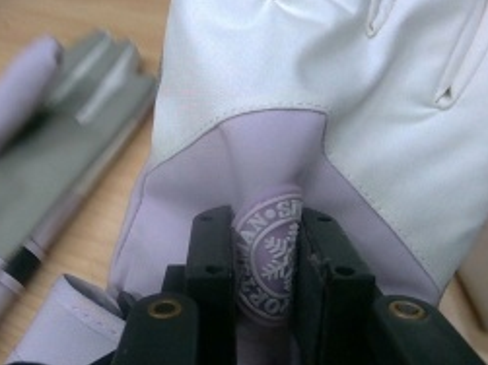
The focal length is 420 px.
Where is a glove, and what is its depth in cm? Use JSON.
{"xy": [352, 103], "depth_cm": 10.0}
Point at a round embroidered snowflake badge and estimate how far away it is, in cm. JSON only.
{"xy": [267, 230], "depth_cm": 9.3}
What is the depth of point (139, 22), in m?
0.35
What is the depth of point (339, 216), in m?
0.11
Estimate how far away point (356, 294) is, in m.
0.07
